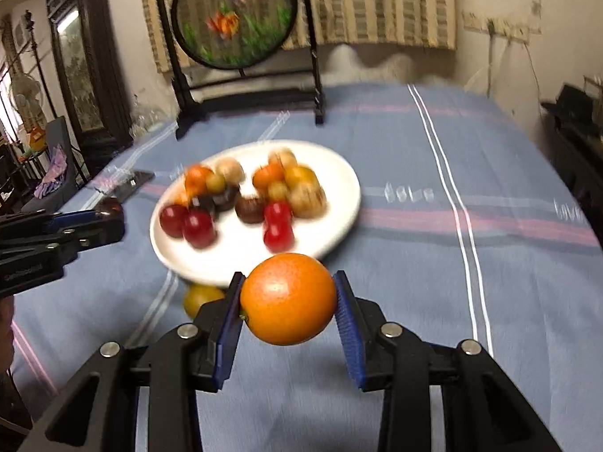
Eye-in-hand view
<question>So the gripper opens to 2 centimetres. Is the orange near (x=288, y=295) too wide for it? Reply YES or NO.</question>
<answer>YES</answer>
<question>If a person carried the orange near (x=288, y=295) to the white plate near (x=239, y=249), would they be moving it farther from the camera or closer to the camera?</question>
<answer>farther</answer>
